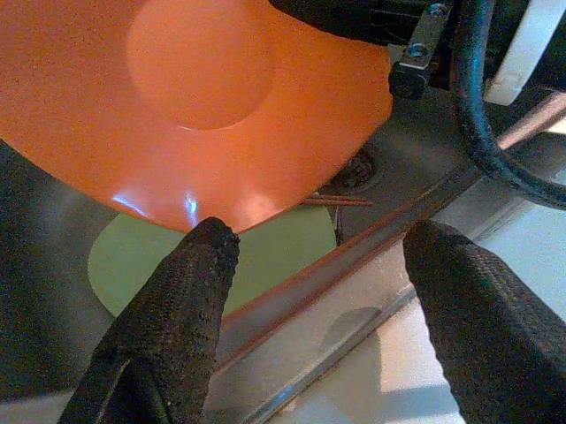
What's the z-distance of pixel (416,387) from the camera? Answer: 11.0cm
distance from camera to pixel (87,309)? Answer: 30.6cm
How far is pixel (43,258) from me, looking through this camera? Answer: 32.2cm
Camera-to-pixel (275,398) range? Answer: 10.7cm
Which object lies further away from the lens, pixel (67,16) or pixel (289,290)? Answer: Pixel (67,16)
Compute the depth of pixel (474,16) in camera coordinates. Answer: 8.0cm
